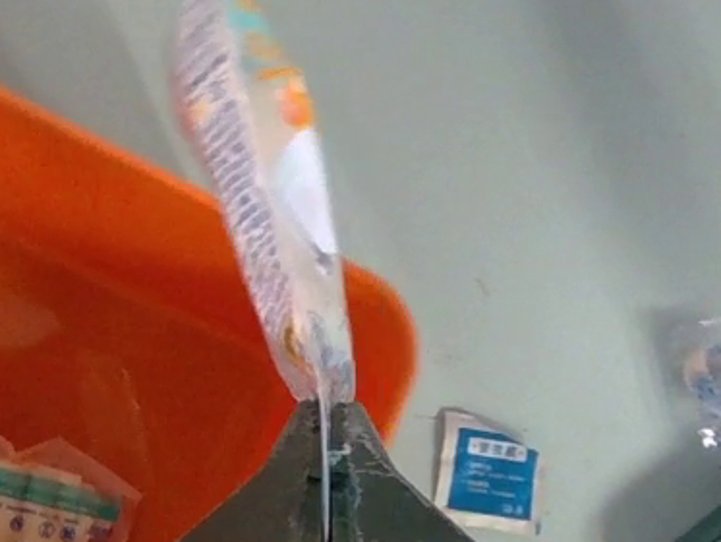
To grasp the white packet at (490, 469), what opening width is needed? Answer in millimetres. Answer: 48 mm
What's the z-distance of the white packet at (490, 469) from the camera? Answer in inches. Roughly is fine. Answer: 14 in
